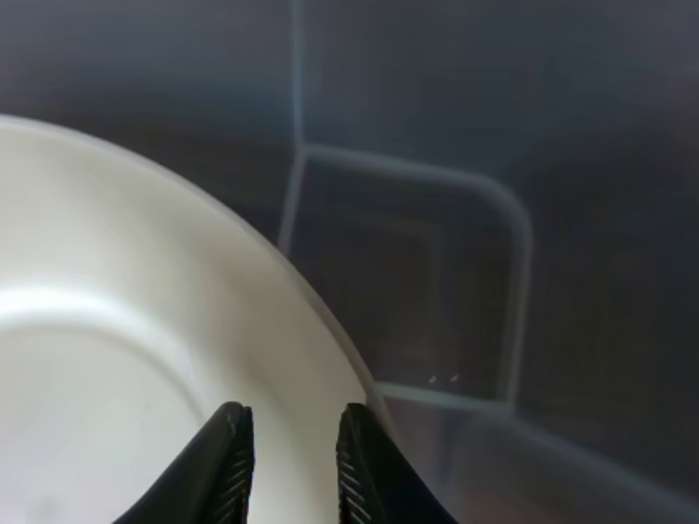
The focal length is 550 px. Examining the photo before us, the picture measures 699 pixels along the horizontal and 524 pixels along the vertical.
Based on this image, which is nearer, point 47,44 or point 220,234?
point 220,234

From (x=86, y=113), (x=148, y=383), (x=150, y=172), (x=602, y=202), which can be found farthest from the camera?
(x=602, y=202)

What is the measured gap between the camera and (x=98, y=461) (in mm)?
140

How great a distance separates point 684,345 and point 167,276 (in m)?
0.16

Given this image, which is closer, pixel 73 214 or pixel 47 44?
pixel 73 214

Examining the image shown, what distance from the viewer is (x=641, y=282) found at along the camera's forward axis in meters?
0.18

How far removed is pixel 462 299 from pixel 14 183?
0.13m

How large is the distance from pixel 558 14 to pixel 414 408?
0.14m

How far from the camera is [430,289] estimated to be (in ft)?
0.56

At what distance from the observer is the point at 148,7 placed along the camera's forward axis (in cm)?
17.0

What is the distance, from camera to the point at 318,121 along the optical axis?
173 millimetres

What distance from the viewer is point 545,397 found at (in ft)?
0.57

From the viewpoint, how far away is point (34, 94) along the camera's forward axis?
160 mm

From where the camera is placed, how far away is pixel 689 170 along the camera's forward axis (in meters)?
0.19

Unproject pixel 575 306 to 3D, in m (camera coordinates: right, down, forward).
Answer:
(0.070, 0.014, 0.179)

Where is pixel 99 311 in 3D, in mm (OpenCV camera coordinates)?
(-65, 13, 135)

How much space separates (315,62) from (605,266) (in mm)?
114

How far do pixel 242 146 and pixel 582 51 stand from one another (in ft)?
0.39

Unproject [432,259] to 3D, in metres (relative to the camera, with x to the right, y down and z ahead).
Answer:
(0.025, -0.001, 0.173)

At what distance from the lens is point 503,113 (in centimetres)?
18.4

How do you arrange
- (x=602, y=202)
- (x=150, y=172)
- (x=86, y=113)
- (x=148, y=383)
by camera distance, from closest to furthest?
(x=150, y=172) < (x=148, y=383) < (x=86, y=113) < (x=602, y=202)

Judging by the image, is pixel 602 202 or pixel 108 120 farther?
pixel 602 202
